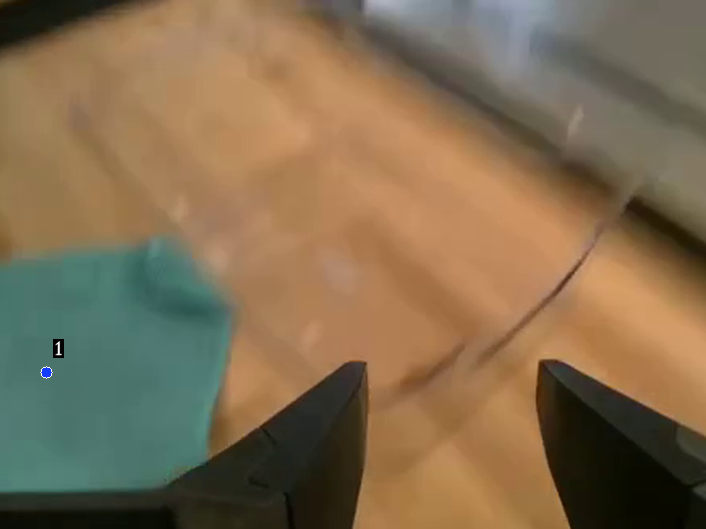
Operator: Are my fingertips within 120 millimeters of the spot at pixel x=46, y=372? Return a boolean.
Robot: False
